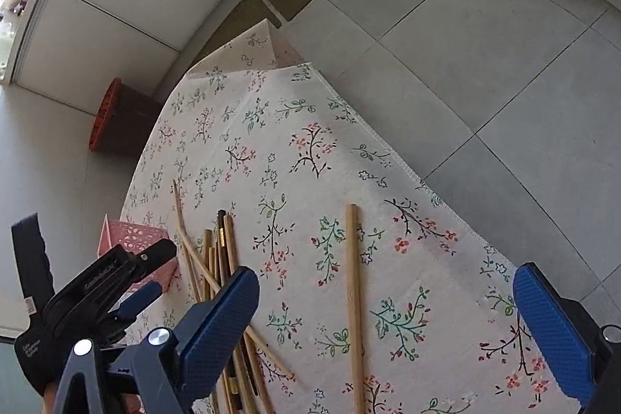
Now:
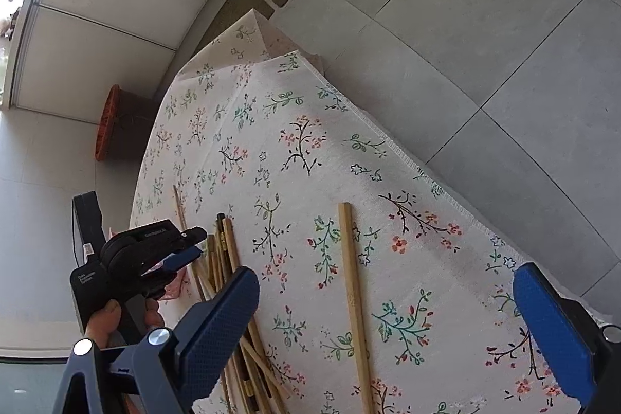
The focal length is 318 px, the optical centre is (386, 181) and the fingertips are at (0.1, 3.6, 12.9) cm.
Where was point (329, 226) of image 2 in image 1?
[334, 226]
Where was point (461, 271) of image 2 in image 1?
[458, 272]
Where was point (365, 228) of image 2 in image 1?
[370, 228]
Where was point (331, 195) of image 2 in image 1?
[338, 197]
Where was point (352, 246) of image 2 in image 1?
[356, 245]
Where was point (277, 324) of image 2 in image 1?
[271, 320]
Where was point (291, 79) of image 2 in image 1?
[304, 89]
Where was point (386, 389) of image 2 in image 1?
[378, 386]
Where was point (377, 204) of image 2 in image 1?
[382, 207]
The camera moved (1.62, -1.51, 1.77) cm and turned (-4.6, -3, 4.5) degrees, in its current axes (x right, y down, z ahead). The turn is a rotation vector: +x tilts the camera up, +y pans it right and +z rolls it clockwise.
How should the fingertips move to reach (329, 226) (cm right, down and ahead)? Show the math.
Same point in image 1: (334, 226)
Lens distortion: small
Corrected for the turn = (334, 226) rotated by (4.6, 3, -4.5) degrees = (354, 203)
Parallax in x = 354 - 329 = 25 px
Pixels from centre = 354 - 386 = -32 px
Depth = (focal length * move right - pixels from centre * move ahead) / parallax = (318 * 1.62 - (-32) * 1.77) / 25 = (515.16 - (-56.64)) / 25 = 571.8 / 25 = 22.9 cm
Right of the camera = (x - centre x) * depth / focal length = (329 - 386) * 22.9 / 318 = -4.1 cm
Down from the camera = (y - centre y) * depth / focal length = (226 - 181) * 22.9 / 318 = 3.2 cm
From the fingertips = (right, down, depth) - fingertips = (-4.1, 3.2, 22.9) - (0.1, 3.6, 12.9) = (-4.2, -0.4, 10.0) cm
Between the fingers? no
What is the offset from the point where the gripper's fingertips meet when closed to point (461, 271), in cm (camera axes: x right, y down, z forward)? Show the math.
Same point in image 1: (458, 272)
Lens distortion: small
Corrected for the turn = (458, 272) rotated by (4.6, 3, -4.5) degrees = (480, 240)
Parallax in y = 240 - 271 = -31 px
Pixels from centre = 240 - 181 = 59 px
Depth = (focal length * move down - pixels from centre * move ahead) / parallax = (318 * (-1.51) - 59 * 1.77) / (-31) = (-480.18 - 104.43) / (-31) = -584.61 / (-31) = 18.9 cm
Right of the camera: about 4.7 cm
Down from the camera: about 5.6 cm
From the fingertips = (right, down, depth) - fingertips = (4.7, 5.6, 18.9) - (0.1, 3.6, 12.9) = (4.6, 2.0, 6.0) cm
Between the fingers? no
